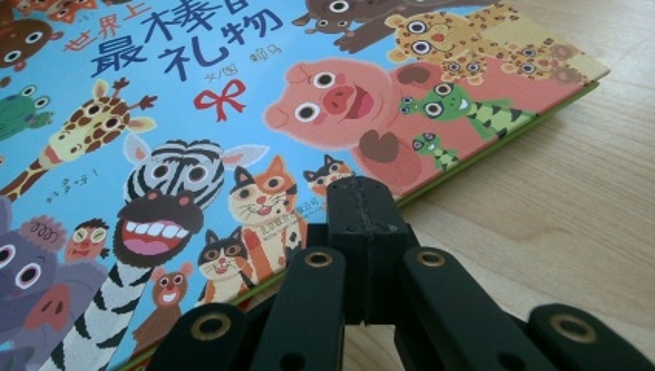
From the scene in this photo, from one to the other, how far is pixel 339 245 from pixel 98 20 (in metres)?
0.207

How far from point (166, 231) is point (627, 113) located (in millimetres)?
188

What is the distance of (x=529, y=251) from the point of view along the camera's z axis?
0.385ft

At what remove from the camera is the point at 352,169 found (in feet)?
0.376

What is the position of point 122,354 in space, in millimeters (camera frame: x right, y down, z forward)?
(-58, 48, 95)

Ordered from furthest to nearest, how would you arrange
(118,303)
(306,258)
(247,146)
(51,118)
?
(51,118) > (247,146) > (118,303) > (306,258)

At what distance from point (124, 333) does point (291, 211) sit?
0.063 m

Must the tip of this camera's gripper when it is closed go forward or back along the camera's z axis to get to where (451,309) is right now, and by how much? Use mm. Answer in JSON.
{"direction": "back", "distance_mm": 59}

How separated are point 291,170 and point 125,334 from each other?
0.241 ft

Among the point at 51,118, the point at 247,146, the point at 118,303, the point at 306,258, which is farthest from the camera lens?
the point at 51,118

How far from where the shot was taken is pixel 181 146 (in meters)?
0.136

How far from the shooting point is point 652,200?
120 millimetres

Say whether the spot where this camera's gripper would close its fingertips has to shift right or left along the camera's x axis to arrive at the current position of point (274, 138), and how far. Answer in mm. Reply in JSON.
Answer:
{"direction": "left", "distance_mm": 29}

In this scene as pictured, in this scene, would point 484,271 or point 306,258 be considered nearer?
point 306,258

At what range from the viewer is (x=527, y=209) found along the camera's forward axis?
0.409 ft

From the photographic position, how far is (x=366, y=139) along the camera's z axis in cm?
12.6

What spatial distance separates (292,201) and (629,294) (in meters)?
0.112

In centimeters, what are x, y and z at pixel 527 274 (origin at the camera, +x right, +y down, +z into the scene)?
(6.8, 3.0, 11.4)

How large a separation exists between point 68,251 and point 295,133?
3.62 inches

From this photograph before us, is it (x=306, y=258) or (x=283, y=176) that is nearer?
(x=306, y=258)

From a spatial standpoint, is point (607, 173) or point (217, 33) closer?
point (607, 173)

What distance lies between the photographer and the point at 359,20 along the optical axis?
159mm

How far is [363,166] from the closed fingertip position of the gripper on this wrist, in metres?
0.014

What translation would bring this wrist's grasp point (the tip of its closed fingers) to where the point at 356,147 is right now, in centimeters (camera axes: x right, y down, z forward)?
(0.2, -2.1, 1.3)

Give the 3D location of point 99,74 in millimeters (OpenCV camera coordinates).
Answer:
(-113, -55, 166)

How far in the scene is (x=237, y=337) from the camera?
1.97 inches

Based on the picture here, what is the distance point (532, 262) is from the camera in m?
0.115
